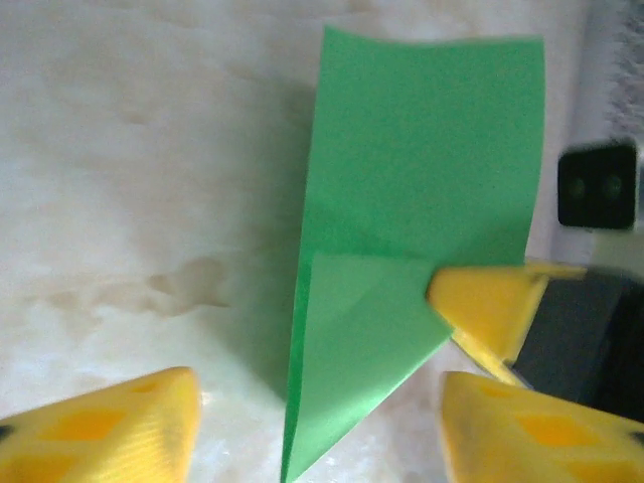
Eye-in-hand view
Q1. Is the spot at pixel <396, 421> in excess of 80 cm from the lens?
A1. No

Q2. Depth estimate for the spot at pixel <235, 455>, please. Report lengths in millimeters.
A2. Estimated at 218 mm.

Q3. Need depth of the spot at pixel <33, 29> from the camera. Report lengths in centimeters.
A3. 13.2 cm or so.

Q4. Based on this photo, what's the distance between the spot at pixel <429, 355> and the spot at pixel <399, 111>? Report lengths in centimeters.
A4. Close to 10.3 cm.

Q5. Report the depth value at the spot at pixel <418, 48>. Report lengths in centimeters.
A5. That's 17.1 cm.

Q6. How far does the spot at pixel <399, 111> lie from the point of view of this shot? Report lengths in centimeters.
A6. 16.8 cm from the camera.

